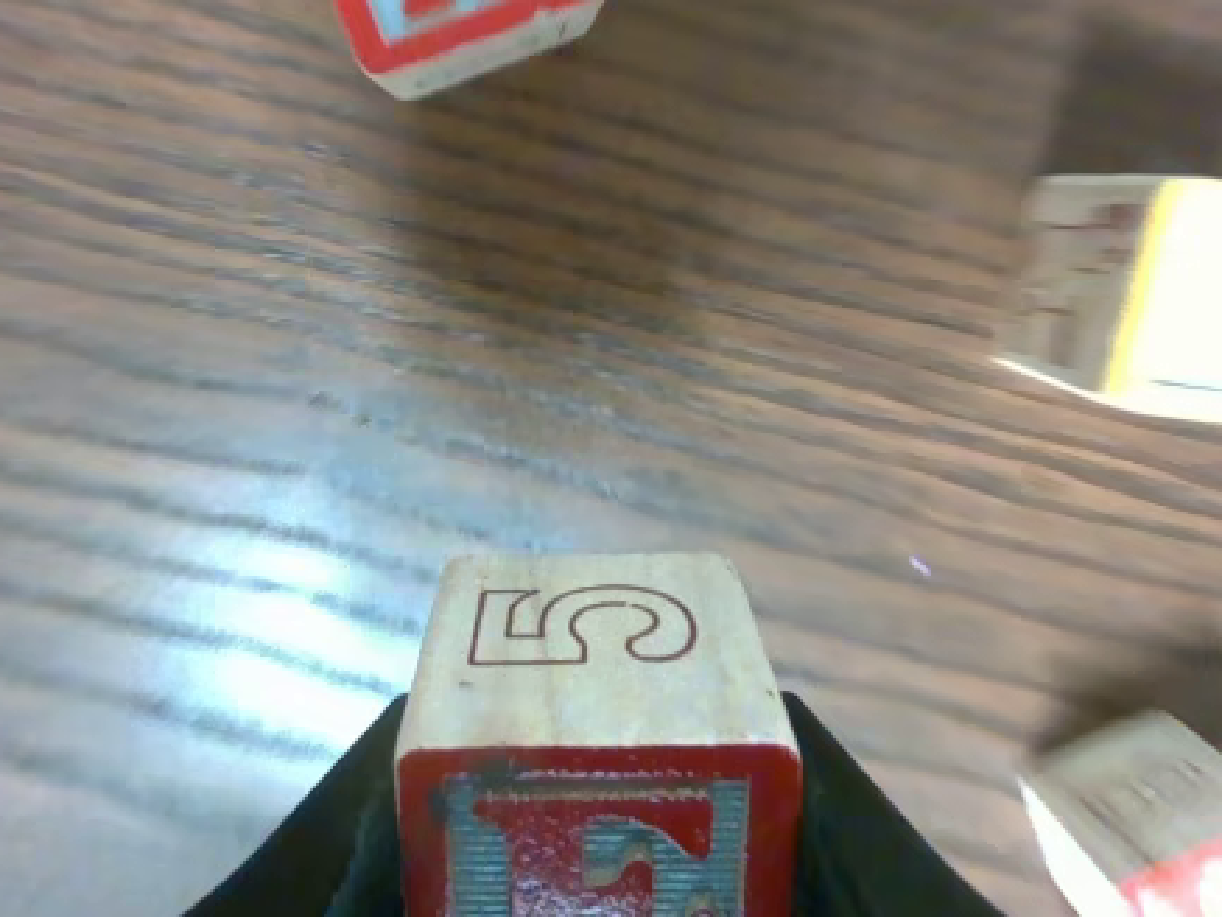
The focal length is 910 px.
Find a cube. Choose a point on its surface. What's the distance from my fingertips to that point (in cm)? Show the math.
Where the fingertips would meet: pixel (571, 747), depth ≈ 9.5 cm
Cube: pixel (594, 764), depth ≈ 6.6 cm
Ahead = object depth − fingertip depth = 6.6 − 9.5 = -2.9 cm
Right of the fingertips ≈ 0.2 cm
Down from the fingertips ≈ -0.9 cm
Distance = √(ahead² + right² + down²) = √((-2.9)² + 0.2² + (-0.9)²) = 3.0 cm
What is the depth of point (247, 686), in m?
0.151
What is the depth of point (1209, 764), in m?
0.151
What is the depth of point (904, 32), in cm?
13.0
